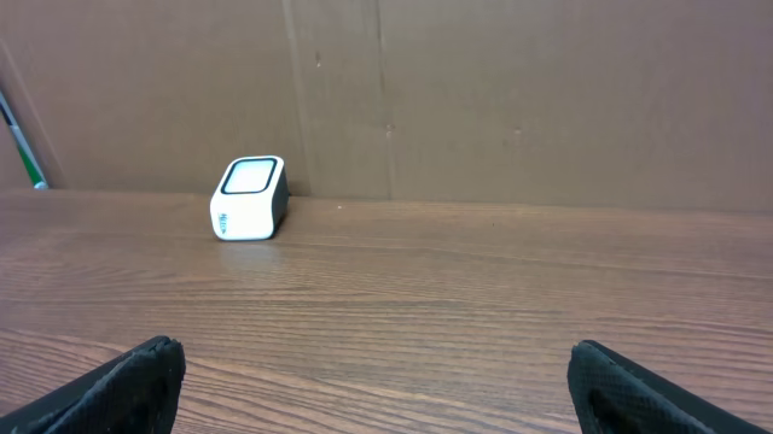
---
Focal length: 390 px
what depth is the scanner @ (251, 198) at 21 in.
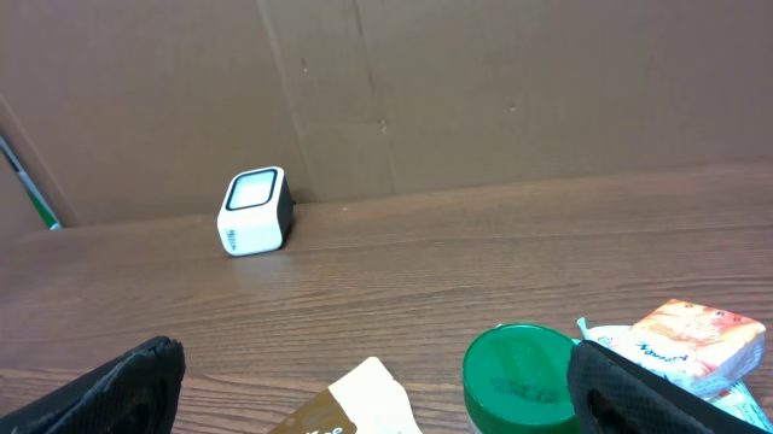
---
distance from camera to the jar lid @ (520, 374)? 8 in.
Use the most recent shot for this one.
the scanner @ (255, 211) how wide 5 in.
